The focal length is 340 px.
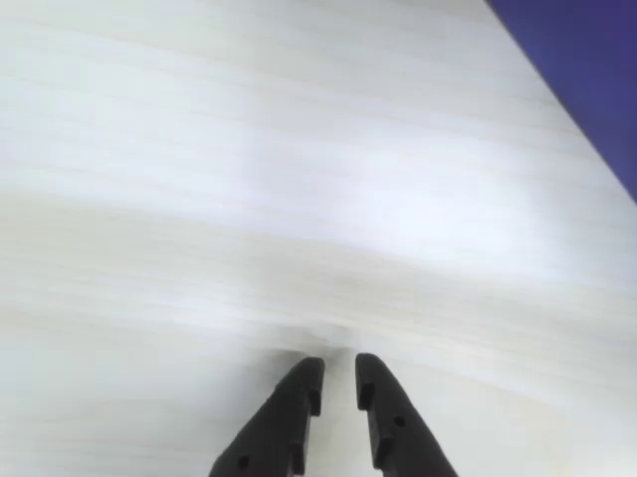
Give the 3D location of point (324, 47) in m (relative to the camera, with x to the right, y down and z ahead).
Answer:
(0.012, -0.077, 0.125)

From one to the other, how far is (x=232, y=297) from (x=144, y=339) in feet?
0.116

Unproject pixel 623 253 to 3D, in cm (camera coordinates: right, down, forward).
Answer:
(12.7, -0.3, 13.0)

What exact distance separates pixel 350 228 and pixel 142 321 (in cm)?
8.4

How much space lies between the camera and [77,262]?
126 millimetres

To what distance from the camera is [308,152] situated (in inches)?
5.00

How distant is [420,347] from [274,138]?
0.312 feet

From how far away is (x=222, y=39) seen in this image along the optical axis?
12.5cm

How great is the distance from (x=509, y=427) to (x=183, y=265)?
0.137 meters

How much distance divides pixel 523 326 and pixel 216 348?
11.5cm

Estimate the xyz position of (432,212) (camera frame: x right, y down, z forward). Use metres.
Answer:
(0.053, -0.018, 0.128)

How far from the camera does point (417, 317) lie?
129 mm

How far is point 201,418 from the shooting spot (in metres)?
0.128

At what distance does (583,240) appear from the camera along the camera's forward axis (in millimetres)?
130

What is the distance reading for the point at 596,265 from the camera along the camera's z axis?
13.0 cm

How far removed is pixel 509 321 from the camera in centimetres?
13.0

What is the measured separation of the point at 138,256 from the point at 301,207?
62mm

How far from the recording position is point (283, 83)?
12.6cm
